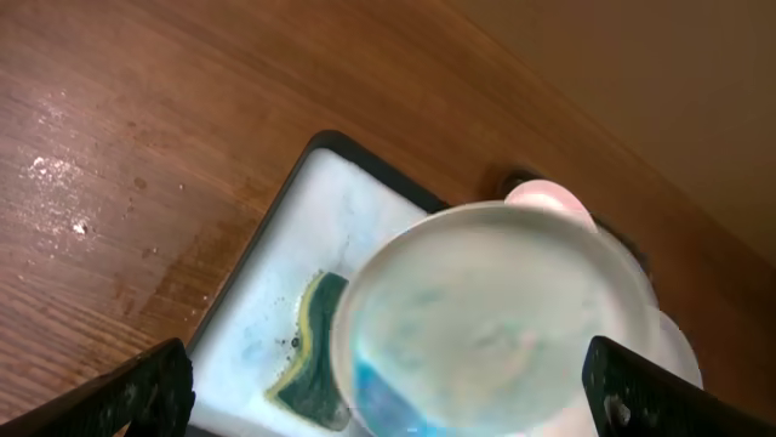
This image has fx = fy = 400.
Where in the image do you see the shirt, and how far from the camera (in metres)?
I don't see any shirt in this image.

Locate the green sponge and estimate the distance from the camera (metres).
[306, 363], 0.337 m

